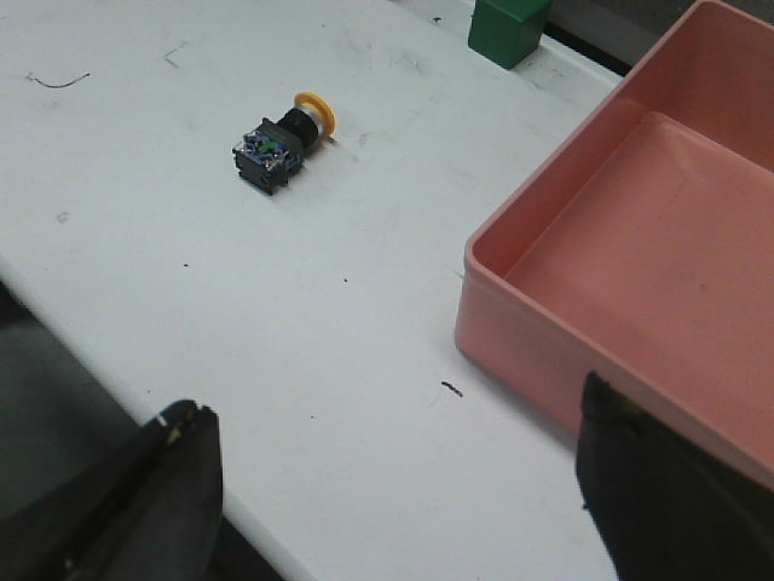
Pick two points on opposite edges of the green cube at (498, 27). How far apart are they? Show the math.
Physical size ≈ 6.2 cm
Opposite edges: (471, 22), (540, 37)
Apparent size = √((540 - 471)² + (37 - 22)²) = 71 px
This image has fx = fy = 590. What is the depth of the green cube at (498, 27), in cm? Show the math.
Distance = focal length · physical size / apparent size = 590 · 6.2 / 71 = 51.5 cm
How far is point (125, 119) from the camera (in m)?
0.47
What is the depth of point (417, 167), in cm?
46.6
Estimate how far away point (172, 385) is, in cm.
35.5
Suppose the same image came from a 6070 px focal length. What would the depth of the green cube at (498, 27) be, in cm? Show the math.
Distance = focal length · physical size / apparent size = 6070 · 6.2 / 71 = 530.1 cm
